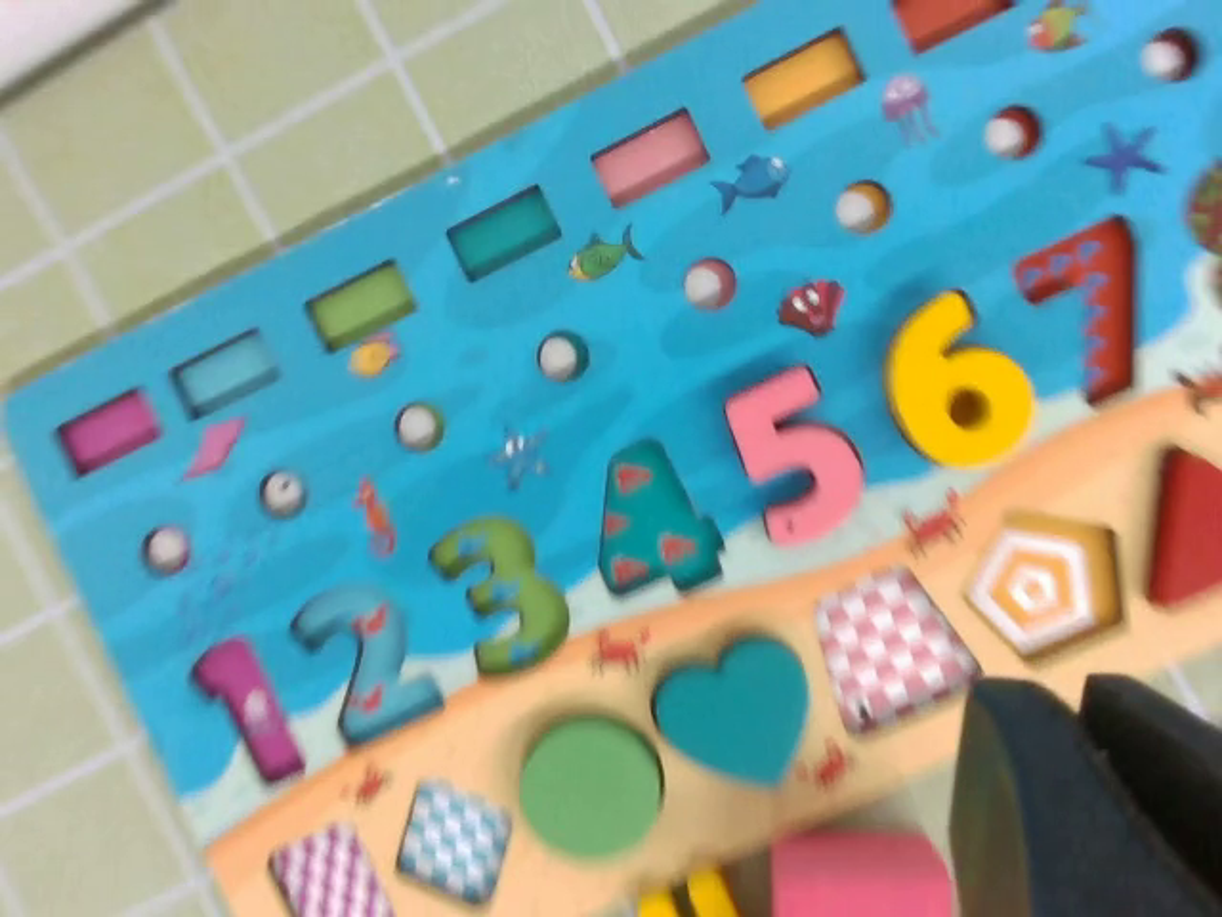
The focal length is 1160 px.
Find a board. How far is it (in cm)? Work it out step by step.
Pixel: (558, 535)
Opposite edges: (543, 117), (893, 788)
Size in the image = sqrt((893 - 543)^2 + (788 - 117)^2) = 757 px
Physical size: about 17.8 cm
Distance = focal length * physical size / size in the image = 1160 * 17.8 / 757 = 27.3 cm
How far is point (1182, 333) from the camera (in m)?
0.26
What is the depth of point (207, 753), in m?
0.29
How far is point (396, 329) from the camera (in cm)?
28.0
